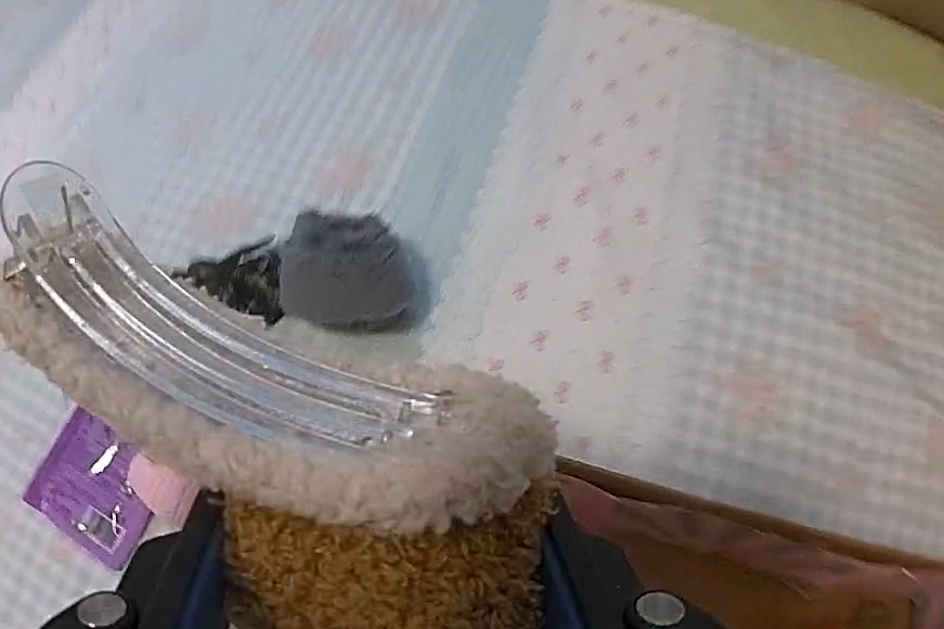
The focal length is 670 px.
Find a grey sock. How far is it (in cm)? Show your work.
Location: (346, 274)
Edges: (280, 268), (411, 273)
Size in the image = sqrt((411 - 280)**2 + (273 - 268)**2) = 131 px
Real size ~ 8.2 cm
Depth = focal length * real size / size in the image = 670 * 8.2 / 131 = 41.9 cm
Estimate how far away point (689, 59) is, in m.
0.504
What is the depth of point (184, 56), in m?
0.627
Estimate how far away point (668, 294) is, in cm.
42.2
